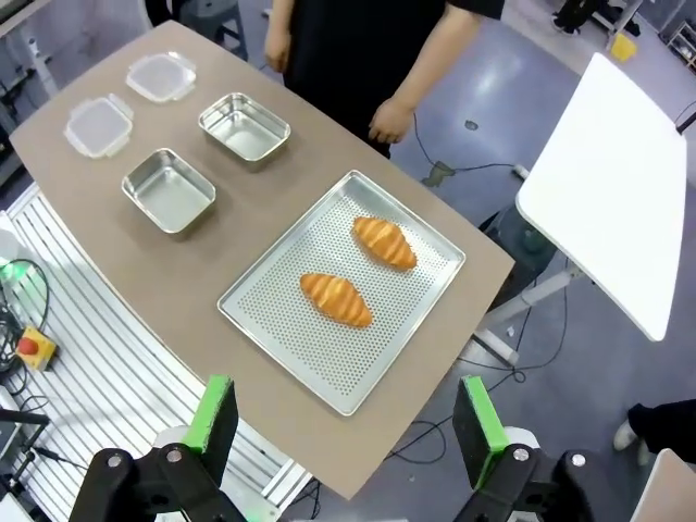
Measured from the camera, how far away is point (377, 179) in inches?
32.73

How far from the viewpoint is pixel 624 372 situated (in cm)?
174.1

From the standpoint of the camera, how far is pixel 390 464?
145.6cm

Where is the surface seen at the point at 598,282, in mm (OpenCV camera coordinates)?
(625, 31, 847)

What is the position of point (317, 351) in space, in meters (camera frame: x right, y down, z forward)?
(-0.056, 0.144, 0.680)

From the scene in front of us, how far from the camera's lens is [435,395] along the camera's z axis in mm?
1585

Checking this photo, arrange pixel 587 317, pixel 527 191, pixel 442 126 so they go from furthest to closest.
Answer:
1. pixel 442 126
2. pixel 587 317
3. pixel 527 191

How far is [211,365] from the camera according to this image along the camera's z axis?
64.1cm

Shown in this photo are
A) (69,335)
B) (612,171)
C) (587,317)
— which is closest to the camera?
(69,335)

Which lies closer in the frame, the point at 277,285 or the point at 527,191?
the point at 277,285

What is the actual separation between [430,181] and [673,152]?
1.214 metres

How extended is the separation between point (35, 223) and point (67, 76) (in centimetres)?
166.7

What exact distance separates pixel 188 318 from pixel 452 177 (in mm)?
1669

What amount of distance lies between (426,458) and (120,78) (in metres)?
1.718

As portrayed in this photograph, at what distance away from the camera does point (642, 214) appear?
0.972 meters

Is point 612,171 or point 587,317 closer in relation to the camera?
point 612,171

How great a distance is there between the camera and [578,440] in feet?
5.158

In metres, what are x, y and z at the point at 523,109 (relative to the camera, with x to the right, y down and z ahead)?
(1.178, -1.082, 2.322)

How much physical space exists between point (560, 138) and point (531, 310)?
100.8cm

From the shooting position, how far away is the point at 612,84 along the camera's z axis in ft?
4.011

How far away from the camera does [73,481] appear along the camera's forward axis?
0.614m

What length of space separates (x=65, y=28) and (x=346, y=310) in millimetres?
2192
